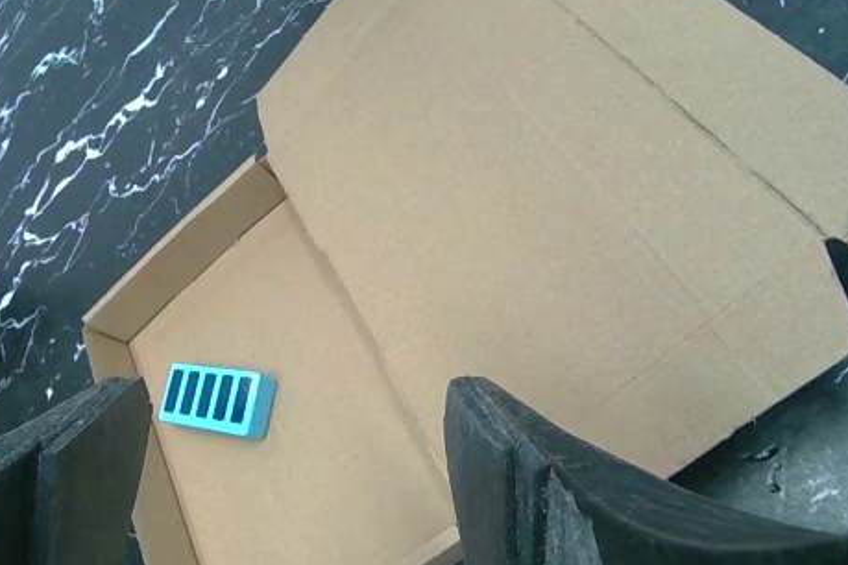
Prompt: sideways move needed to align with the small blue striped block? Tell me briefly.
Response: 4 cm to the left, more or less.

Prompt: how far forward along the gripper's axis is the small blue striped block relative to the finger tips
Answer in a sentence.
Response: It's 10 cm.

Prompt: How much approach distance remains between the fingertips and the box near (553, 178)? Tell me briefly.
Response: Estimated 10 cm.

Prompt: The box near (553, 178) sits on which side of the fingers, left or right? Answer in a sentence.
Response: It's right for the box near (553, 178).

